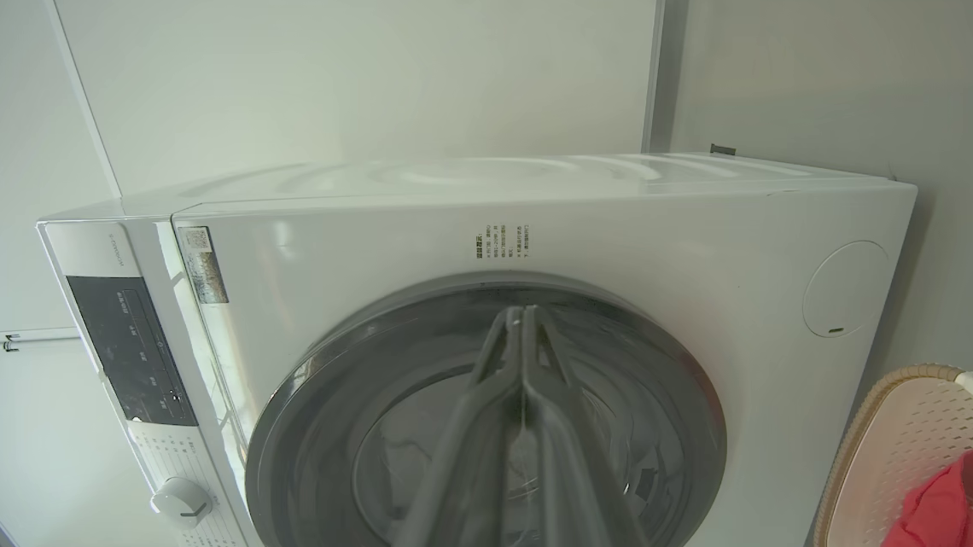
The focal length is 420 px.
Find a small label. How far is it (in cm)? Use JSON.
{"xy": [501, 243], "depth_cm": 37.9}
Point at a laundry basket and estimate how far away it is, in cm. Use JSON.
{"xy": [937, 411], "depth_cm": 34.9}
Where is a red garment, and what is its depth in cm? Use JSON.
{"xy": [945, 546], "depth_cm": 34.8}
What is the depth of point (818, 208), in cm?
40.5
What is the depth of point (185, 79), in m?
0.760
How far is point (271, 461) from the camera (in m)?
0.392
